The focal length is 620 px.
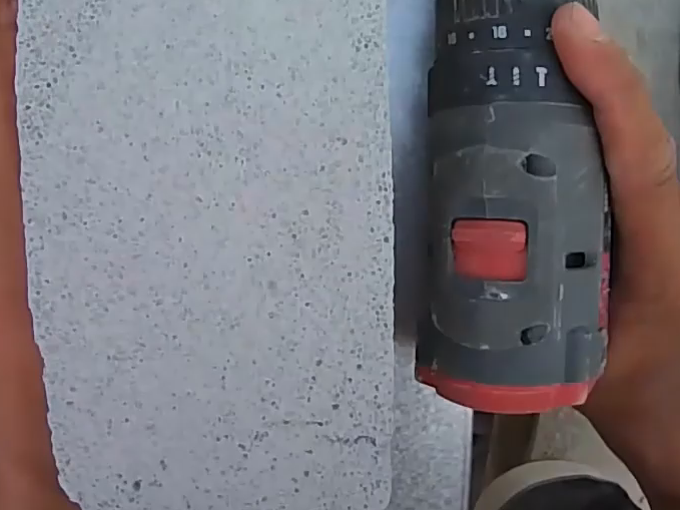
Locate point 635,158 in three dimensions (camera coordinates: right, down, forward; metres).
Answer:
(0.072, -0.023, 0.137)

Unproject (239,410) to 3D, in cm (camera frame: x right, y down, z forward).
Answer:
(-2.1, 3.3, 12.5)

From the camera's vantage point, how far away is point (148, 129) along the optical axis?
111mm

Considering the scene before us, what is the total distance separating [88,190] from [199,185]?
0.072 ft

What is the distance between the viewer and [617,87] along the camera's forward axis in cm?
13.2

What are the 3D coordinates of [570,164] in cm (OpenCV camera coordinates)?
(5.6, -2.2, 14.0)

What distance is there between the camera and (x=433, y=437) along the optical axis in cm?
20.2

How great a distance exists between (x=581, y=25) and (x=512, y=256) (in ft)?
0.191

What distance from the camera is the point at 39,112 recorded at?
10.6 cm

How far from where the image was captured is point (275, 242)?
0.394ft

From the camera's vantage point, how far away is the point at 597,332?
0.496 ft

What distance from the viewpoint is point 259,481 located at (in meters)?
0.129

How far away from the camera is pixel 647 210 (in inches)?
5.64

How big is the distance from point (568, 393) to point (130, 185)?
11.5 centimetres

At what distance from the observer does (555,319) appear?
144 millimetres
